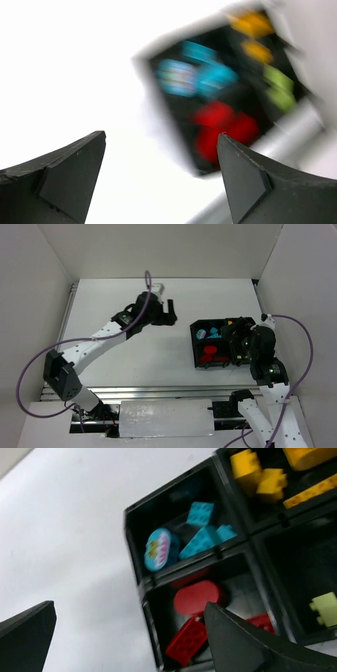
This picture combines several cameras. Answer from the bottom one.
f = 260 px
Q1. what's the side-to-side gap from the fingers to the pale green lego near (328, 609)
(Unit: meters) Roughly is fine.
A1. 0.20 m right.

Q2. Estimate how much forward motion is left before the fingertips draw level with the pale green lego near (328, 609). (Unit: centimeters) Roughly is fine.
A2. 6 cm.

